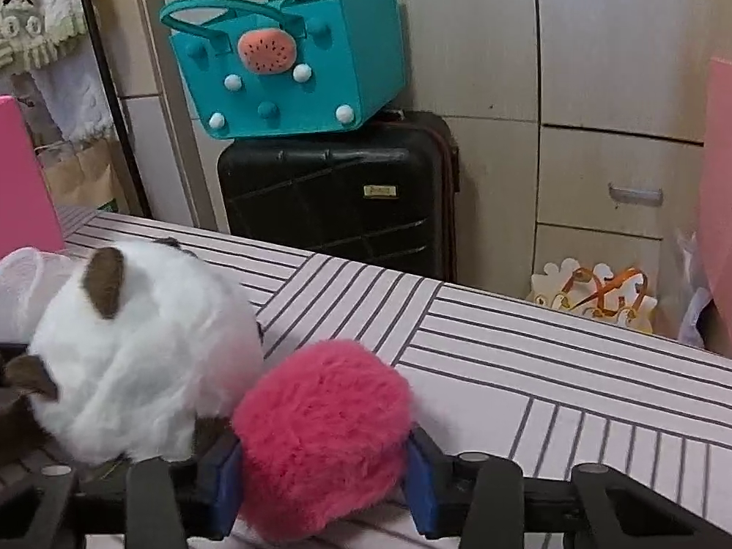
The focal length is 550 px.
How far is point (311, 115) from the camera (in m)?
0.775
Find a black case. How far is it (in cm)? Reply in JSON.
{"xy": [369, 196], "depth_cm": 78.2}
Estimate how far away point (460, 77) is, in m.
0.828
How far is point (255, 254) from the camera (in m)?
0.293
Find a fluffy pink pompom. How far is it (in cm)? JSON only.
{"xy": [324, 424], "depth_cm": 13.0}
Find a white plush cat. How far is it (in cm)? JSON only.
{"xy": [149, 341], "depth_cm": 14.9}
